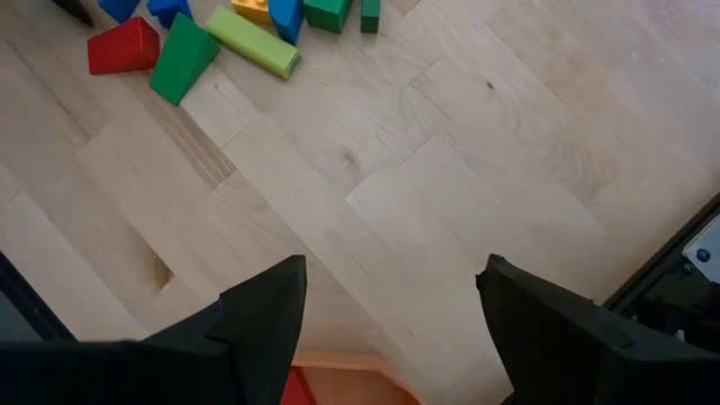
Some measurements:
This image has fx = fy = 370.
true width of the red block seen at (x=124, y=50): 3.4cm
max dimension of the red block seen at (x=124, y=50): 5.9cm
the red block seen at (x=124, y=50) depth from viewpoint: 28.3cm
